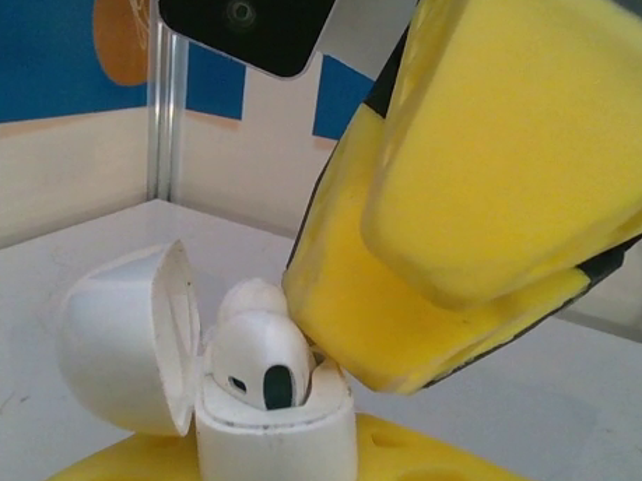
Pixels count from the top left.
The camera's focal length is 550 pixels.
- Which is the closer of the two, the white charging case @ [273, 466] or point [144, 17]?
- The white charging case @ [273, 466]
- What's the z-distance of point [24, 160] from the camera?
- Roughly 61 cm
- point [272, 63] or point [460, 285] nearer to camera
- Point [460, 285]
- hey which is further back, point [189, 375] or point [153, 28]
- Point [153, 28]
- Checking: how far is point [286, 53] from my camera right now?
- Roughly 14 cm
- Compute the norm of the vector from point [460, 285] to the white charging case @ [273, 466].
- Roughly 3 cm
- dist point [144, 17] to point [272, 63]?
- Roughly 68 cm
